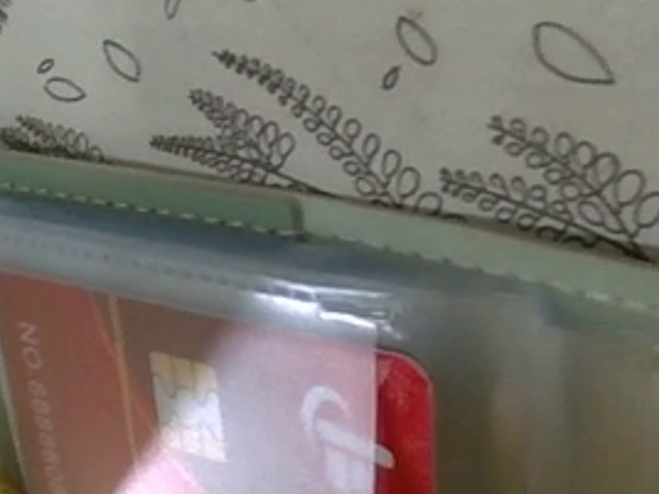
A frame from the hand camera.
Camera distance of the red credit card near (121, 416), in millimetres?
99 mm
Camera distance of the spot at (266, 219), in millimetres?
92 mm
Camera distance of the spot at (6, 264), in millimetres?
102 mm
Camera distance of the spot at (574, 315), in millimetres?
74 mm
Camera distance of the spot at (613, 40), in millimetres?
71 mm
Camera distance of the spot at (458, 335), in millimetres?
78 mm
